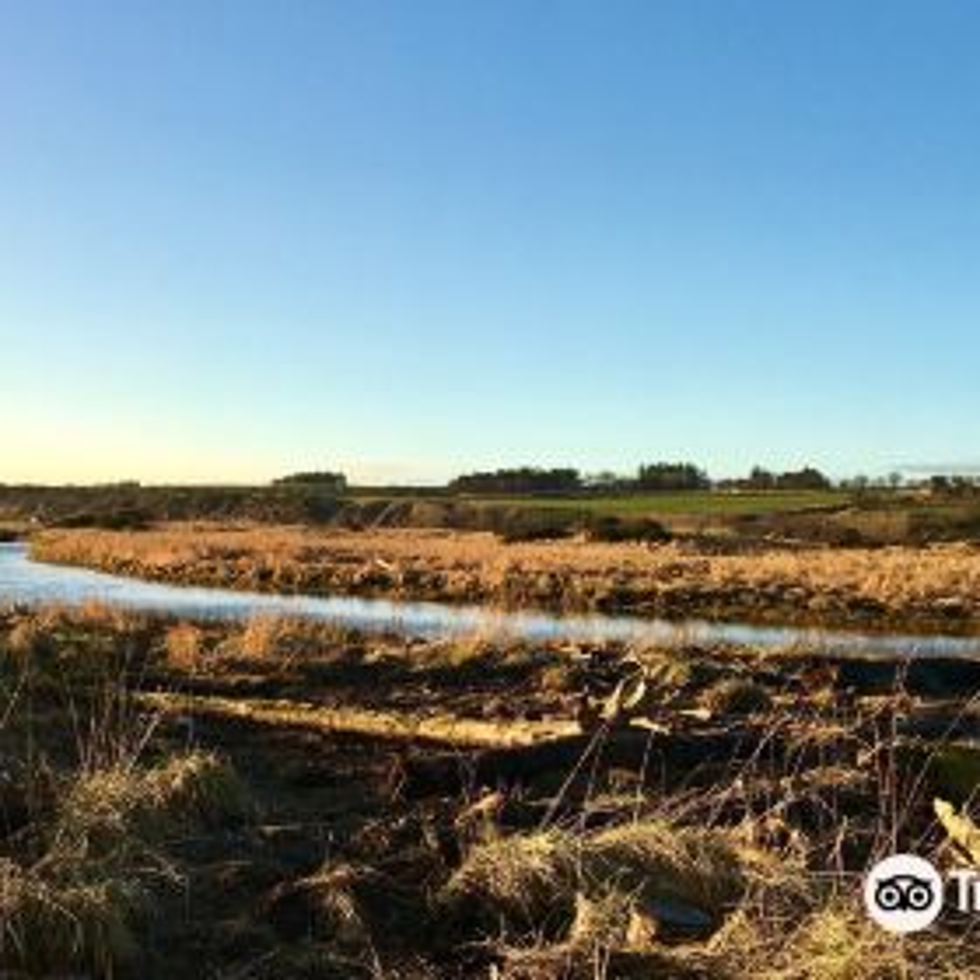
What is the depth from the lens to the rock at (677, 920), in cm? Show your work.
Edges: (628, 921), (717, 923)
Real span across the view ≈ 37.6 cm
Apparent span = √((717 - 628)² + (923 - 921)²) = 89 px
Focal length ≈ 1520 px
Distance from the camera = focal length · real span / apparent span = 1520 · 37.6 / 89 = 642.2 cm
